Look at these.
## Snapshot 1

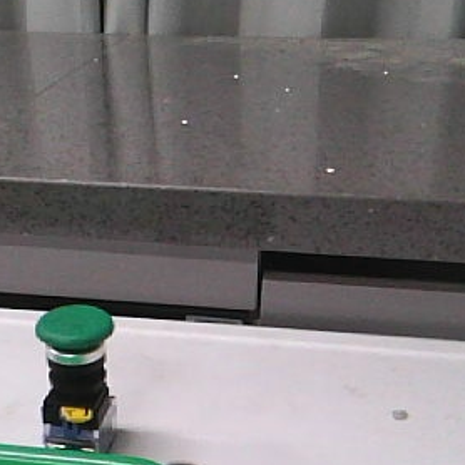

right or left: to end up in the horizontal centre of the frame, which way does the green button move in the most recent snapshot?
right

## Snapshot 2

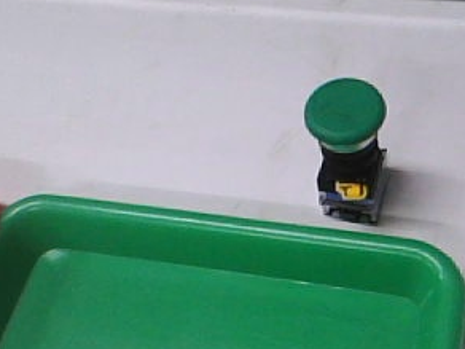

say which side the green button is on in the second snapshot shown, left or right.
right

